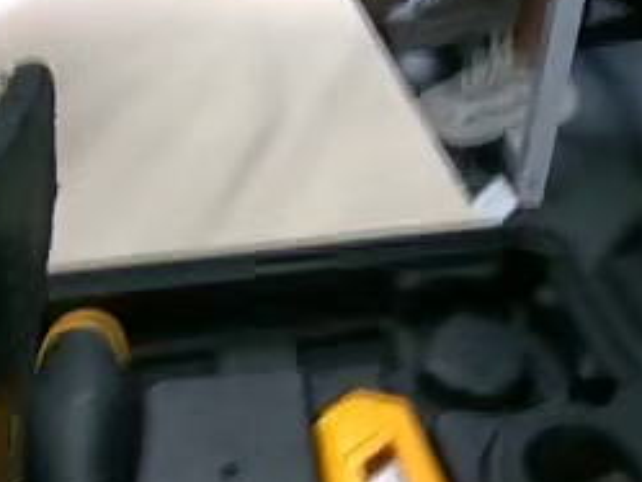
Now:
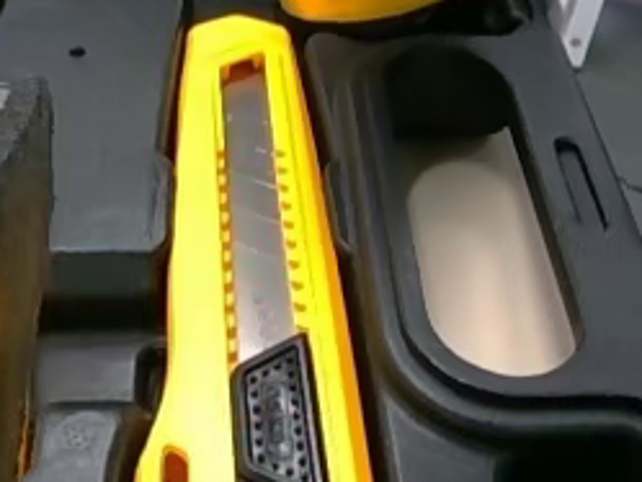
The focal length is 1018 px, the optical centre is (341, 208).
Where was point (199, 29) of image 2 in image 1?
[328, 420]
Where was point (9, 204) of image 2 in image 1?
on the gripper
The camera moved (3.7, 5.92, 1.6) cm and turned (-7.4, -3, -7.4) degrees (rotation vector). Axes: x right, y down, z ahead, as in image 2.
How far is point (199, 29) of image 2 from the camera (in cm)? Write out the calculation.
Match in image 1: (328, 420)
Lens distortion: small
With the camera's turn undone = (328, 420) rotated by (7.4, 3, 7.4) degrees = (363, 286)
Parallax in y = 286 - 29 = 257 px
Pixels from centre = 286 - 208 = 78 px
Depth = (focal length * move down - pixels from centre * move ahead) / parallax = (1018 * 5.92 - 78 * 1.6) / 257 = (6026.56 - 124.8) / 257 = 5901.76 / 257 = 23.0 cm
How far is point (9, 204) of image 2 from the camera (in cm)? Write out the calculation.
Match in image 1: it moves with the camera, so can't triangulate
Depth by eye: about 8.1 cm
